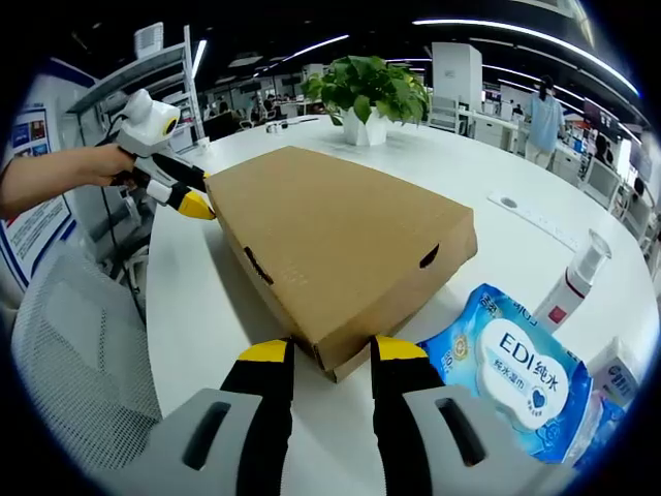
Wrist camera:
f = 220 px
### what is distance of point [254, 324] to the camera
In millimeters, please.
Roughly 190 mm from the viewpoint.

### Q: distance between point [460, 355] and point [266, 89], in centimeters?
~710 cm

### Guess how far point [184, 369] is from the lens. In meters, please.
It's about 0.15 m away.

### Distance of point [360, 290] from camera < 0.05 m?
No

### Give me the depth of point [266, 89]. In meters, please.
The camera is 5.08 m from point [266, 89].

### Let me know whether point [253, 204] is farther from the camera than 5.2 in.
Yes

